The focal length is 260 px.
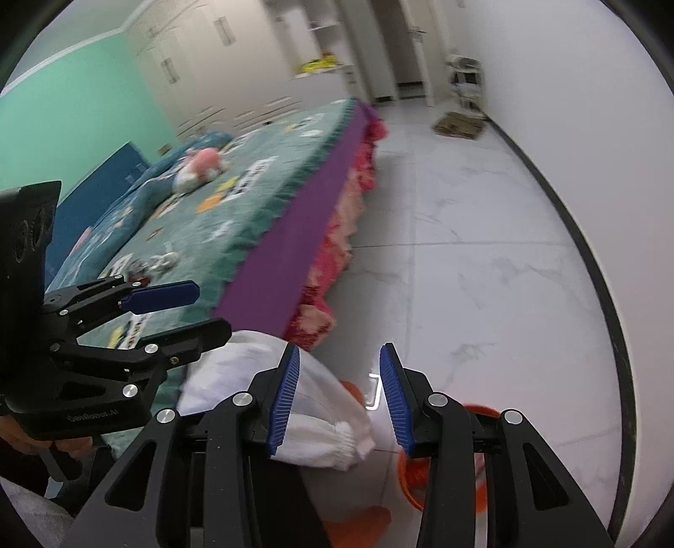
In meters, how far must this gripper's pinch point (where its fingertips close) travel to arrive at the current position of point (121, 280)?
0.175

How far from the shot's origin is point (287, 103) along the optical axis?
191.4 centimetres

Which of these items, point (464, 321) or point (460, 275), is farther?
point (460, 275)

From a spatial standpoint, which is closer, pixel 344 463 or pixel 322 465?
pixel 322 465

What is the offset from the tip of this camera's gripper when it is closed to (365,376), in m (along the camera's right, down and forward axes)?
(0.088, 0.242, 0.636)

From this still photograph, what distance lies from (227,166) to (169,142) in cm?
233.5

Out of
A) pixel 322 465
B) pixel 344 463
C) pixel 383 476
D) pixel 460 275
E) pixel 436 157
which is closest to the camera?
pixel 322 465

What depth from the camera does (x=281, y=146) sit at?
0.801 meters

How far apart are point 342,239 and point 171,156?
1594 mm

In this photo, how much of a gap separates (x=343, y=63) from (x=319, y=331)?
250.9 cm

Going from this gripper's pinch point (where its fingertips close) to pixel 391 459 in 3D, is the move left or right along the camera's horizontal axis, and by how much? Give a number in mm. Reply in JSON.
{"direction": "right", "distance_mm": 149}

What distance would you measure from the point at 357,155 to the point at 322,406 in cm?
103.1

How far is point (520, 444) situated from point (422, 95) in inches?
168.46

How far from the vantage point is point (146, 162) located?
1914mm

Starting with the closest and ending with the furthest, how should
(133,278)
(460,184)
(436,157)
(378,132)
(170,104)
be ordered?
(133,278), (460,184), (378,132), (436,157), (170,104)

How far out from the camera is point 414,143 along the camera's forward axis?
68.47 inches

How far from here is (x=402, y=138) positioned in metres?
1.854

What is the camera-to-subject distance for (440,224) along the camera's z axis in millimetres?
1085

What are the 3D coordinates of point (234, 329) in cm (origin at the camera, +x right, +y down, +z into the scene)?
(-16.9, 7.1, 40.5)

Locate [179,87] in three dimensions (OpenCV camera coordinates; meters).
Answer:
(-1.663, -2.099, 1.762)

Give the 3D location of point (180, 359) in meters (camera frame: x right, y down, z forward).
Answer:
(-0.079, 0.038, 0.112)

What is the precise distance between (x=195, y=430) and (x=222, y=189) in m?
0.807

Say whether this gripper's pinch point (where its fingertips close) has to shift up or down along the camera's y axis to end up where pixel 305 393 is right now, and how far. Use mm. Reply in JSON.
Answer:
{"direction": "down", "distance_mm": 112}

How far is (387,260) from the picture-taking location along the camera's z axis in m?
1.042

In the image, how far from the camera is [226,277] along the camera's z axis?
0.406 m

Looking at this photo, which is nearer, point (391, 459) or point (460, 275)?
point (391, 459)

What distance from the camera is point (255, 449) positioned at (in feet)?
0.215
